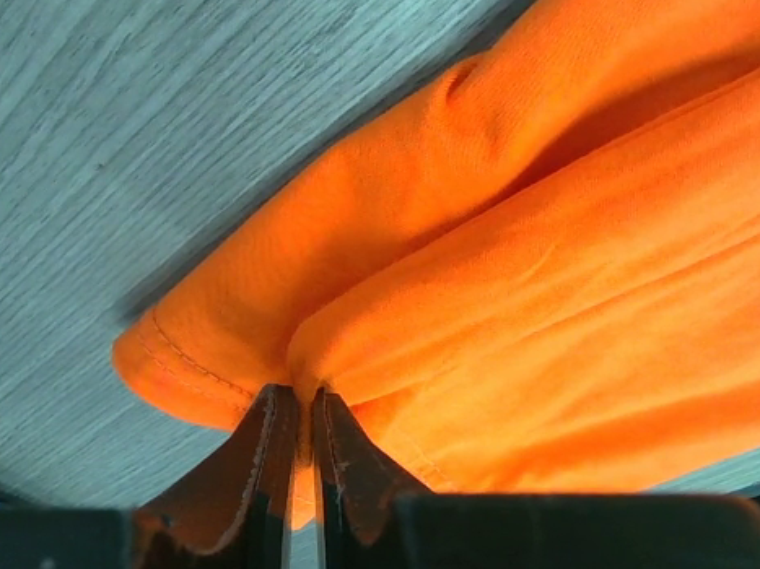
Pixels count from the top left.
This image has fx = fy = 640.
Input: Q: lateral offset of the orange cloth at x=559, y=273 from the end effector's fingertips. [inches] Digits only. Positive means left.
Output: -2.2
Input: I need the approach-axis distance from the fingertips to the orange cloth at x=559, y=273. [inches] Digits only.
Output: 0.5
